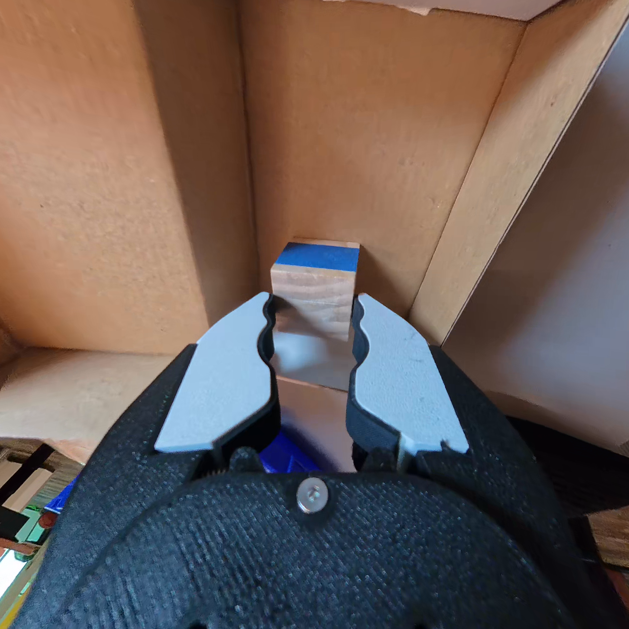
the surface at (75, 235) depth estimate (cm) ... 10.0
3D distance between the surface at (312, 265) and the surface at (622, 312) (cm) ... 17.0
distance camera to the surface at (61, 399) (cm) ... 12.3
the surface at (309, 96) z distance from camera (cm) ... 11.0
